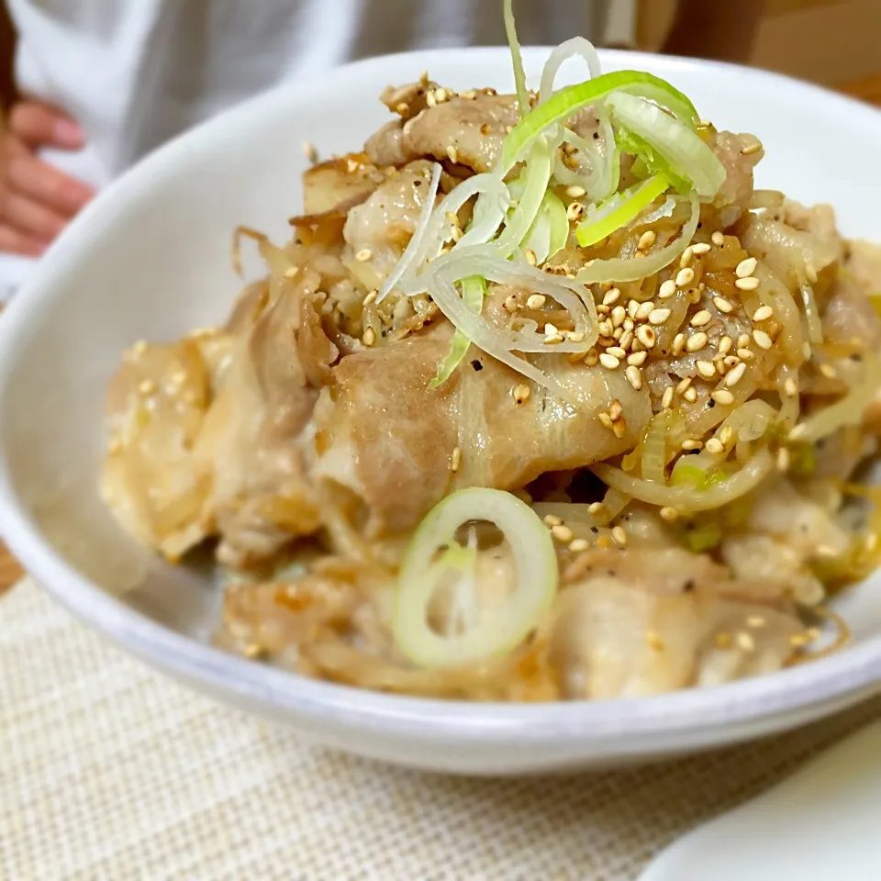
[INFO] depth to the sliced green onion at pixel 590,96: 19.0 centimeters
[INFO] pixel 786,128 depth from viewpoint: 24.4 centimeters
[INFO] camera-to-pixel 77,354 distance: 22.7 centimeters
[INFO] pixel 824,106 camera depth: 24.0 centimeters
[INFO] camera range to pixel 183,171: 24.5 centimeters
